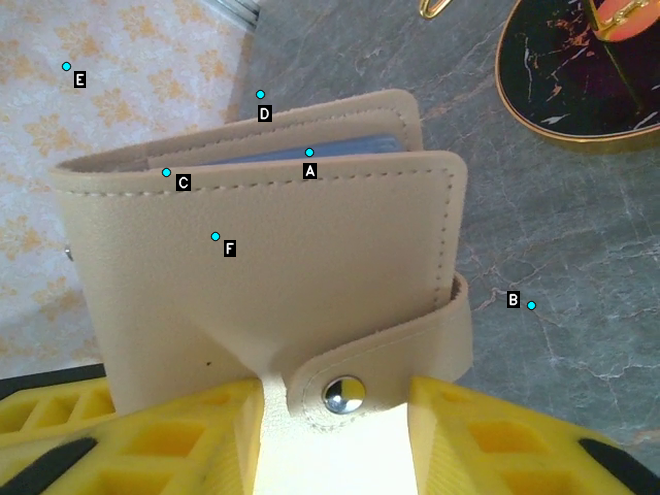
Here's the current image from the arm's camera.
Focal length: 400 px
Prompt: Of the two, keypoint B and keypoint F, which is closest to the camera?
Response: keypoint F

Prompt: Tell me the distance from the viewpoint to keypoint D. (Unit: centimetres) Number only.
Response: 59.3

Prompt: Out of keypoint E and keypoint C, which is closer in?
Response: keypoint C

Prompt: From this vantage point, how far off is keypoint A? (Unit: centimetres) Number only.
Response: 7.7

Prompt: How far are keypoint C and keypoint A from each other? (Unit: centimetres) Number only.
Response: 2.6

